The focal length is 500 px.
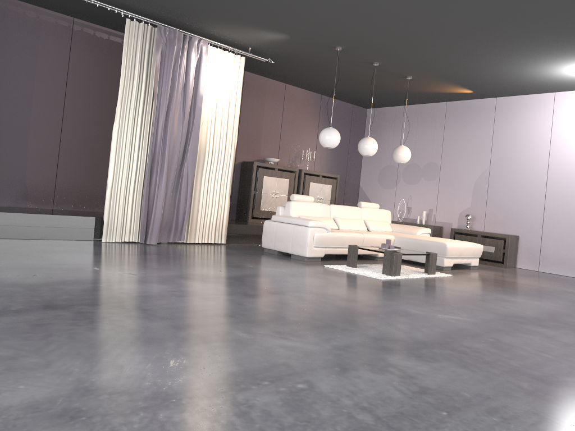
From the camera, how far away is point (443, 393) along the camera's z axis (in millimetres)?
2151

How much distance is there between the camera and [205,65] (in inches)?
272

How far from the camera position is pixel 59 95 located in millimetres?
6893

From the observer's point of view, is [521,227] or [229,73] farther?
[521,227]

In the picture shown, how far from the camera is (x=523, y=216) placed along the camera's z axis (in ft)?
27.9

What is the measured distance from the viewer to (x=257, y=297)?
378 cm

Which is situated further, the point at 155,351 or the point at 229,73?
the point at 229,73

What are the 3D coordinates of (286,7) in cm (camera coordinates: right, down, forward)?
(-1, -214, 580)

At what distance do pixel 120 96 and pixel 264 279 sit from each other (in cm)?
322

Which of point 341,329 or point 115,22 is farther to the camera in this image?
point 115,22

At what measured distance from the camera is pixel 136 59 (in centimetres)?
641

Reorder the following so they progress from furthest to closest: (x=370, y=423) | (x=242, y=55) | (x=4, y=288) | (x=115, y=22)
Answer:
(x=242, y=55) → (x=115, y=22) → (x=4, y=288) → (x=370, y=423)

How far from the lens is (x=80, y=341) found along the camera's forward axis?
2347 millimetres

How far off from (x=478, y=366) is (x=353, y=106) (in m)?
8.84

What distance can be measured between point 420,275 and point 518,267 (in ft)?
10.9

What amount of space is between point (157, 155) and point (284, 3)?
8.23 ft

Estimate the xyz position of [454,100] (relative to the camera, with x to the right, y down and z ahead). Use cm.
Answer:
(323, -175, 963)

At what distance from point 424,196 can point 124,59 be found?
632cm

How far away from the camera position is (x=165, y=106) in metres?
6.52

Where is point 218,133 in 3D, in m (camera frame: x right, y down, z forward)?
(-1.01, -0.84, 7.30)

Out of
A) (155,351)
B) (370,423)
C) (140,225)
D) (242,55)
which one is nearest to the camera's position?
(370,423)

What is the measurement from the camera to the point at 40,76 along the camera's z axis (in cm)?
672

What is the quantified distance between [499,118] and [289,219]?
15.7 ft
